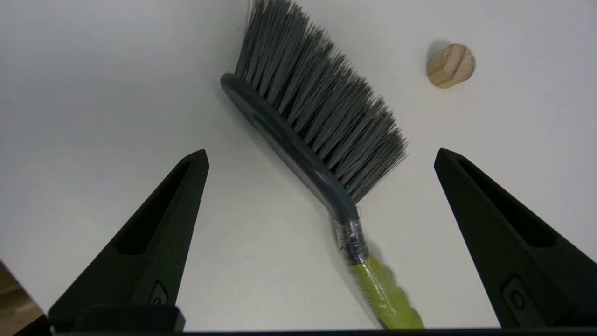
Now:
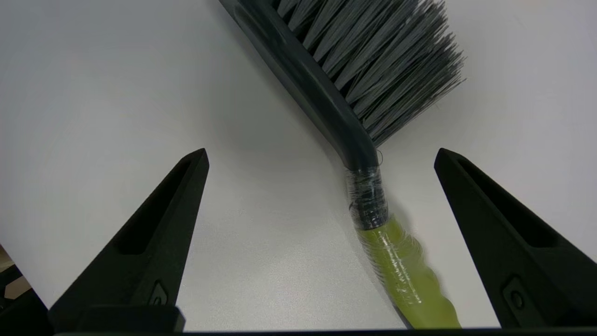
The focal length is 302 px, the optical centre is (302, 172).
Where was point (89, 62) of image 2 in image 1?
[133, 152]
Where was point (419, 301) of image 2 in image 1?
[395, 313]
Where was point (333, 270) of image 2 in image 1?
[330, 298]
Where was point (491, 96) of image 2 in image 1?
[427, 160]
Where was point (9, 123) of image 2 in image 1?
[66, 205]
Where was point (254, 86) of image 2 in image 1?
[262, 163]
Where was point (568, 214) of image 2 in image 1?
hidden
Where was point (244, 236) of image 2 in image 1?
[260, 279]
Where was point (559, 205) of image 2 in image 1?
hidden
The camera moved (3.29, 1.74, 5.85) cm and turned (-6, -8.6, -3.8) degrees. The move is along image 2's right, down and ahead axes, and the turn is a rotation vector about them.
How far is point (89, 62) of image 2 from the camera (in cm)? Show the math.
Same point in image 1: (133, 152)
Lens distortion: small
With the camera's turn undone = (133, 152) rotated by (6, 8.6, 3.8) degrees = (189, 113)
Shift in x = 189 - 89 = 100 px
Pixels from centre = 189 - 302 = -113 px
Depth = (focal length * move right - pixels from centre * move ahead) / shift = (302 * 3.29 - (-113) * 5.85) / 100 = (993.58 - (-661.05)) / 100 = 1654.63 / 100 = 16.5 cm
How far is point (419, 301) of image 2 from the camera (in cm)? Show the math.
Same point in image 1: (395, 313)
Lens distortion: small
With the camera's turn undone = (395, 313) rotated by (6, 8.6, 3.8) degrees = (433, 290)
Shift in x = 433 - 419 = 14 px
Pixels from centre = 433 - 302 = 131 px
Depth = (focal length * move right - pixels from centre * move ahead) / shift = (302 * 3.29 - 131 * 5.85) / 14 = (993.58 - 766.35) / 14 = 227.23 / 14 = 16.2 cm
